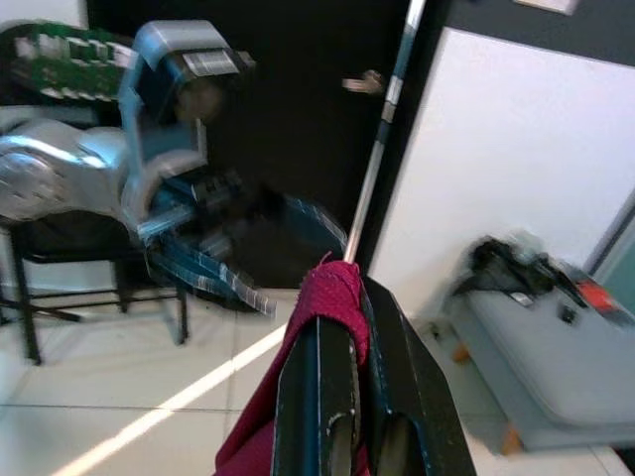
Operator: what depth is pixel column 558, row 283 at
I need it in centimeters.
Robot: Roughly 118.1 centimeters.
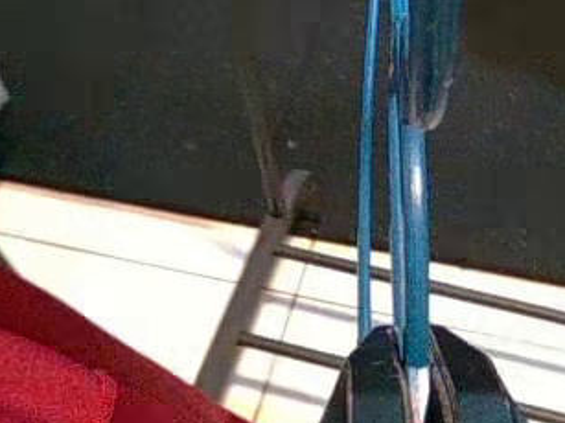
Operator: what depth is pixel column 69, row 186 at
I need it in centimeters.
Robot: Roughly 100.6 centimeters.
